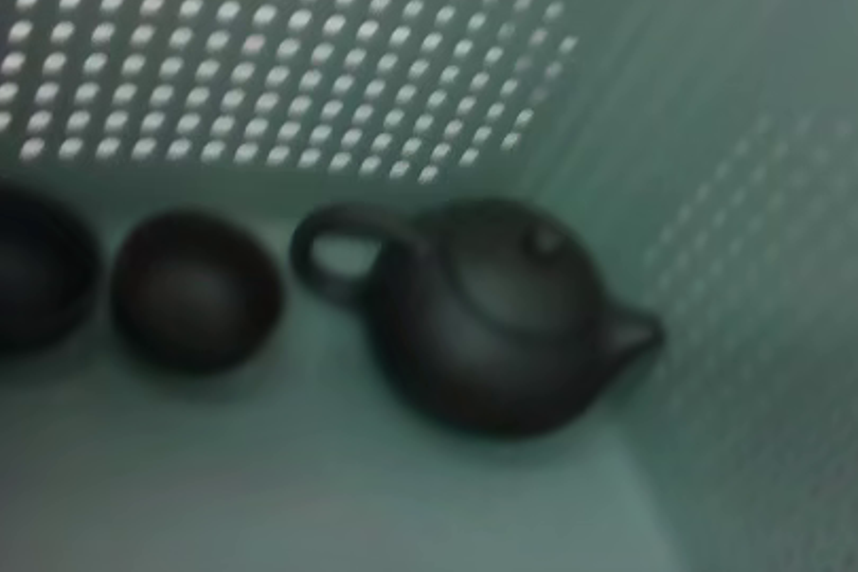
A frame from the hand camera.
Can you estimate how wide the dark teapot located at (475, 320) actually is? I need it in cm. Reply in plain English.
The dark teapot located at (475, 320) is approximately 8.5 cm in width.
What's the distance to the bin located at (263, 24) from the camera position? I need it in cm. Reply in plain English.
The camera is separated from the bin located at (263, 24) by 34.7 cm.
